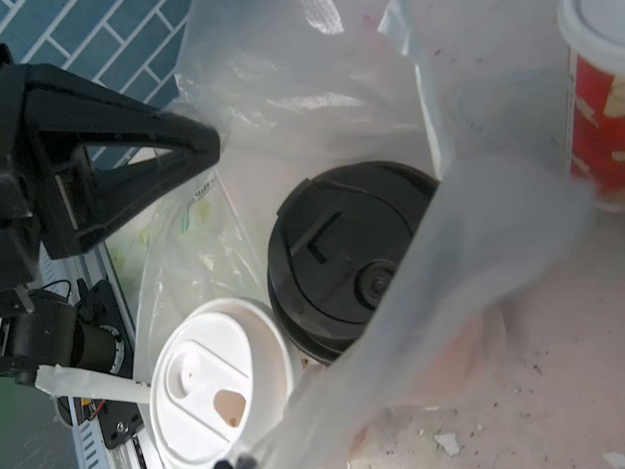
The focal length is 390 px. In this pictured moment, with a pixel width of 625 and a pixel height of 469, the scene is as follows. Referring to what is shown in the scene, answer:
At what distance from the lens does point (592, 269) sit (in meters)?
0.341

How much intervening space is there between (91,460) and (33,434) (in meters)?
0.120

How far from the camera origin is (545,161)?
1.244 feet

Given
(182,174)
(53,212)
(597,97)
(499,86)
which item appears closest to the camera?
(53,212)

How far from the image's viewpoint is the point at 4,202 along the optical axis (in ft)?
0.343

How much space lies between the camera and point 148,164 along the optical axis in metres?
0.153

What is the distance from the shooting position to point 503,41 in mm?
431

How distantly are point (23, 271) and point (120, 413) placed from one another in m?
0.368

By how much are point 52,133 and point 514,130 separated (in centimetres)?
38.0

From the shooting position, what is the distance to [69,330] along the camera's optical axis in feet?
1.170

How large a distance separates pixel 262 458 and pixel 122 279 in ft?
1.546

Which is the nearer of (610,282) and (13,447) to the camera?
(610,282)

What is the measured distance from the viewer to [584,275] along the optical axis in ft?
1.120

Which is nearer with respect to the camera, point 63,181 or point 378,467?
point 63,181

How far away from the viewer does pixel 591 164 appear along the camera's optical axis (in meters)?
0.303

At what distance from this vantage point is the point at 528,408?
32.0 centimetres

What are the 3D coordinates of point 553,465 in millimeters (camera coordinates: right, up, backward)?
(157, -147, -305)

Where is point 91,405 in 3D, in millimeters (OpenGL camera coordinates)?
(-268, -195, -430)

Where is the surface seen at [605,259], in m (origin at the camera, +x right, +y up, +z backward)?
(0.205, -0.018, -0.341)

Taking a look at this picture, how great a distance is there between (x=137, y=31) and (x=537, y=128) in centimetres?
48.4

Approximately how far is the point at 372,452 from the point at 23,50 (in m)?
0.573

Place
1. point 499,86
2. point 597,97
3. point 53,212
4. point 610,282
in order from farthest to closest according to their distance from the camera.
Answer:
point 499,86 → point 610,282 → point 597,97 → point 53,212
